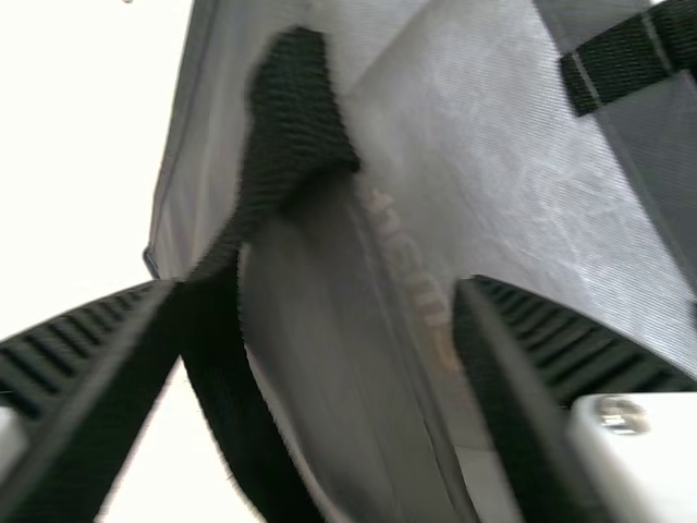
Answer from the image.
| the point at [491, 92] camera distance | 8.5 inches |
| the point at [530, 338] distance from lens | 3.6 inches |
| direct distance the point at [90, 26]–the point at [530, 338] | 22.5 inches |
